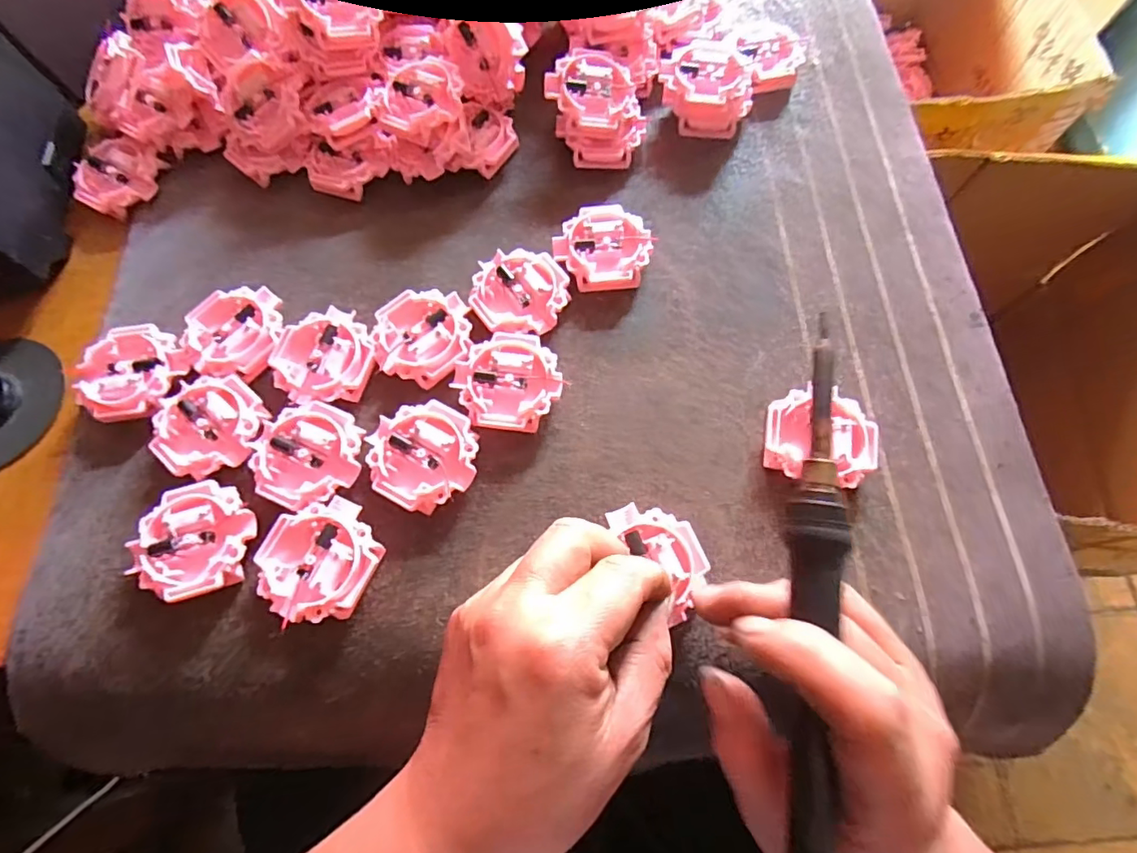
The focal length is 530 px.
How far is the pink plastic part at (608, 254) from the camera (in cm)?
31.0
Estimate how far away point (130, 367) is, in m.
0.281
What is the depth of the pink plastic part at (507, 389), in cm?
28.1
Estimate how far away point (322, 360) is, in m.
0.281
